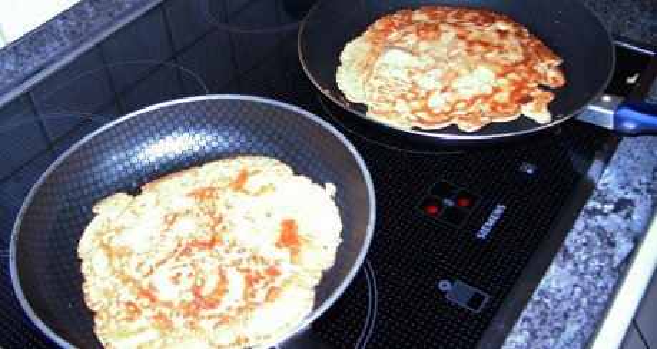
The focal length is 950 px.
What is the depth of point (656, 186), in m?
0.742
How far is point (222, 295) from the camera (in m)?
0.696
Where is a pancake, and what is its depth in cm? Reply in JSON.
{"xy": [448, 69], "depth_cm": 85.3}
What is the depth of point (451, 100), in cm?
82.6
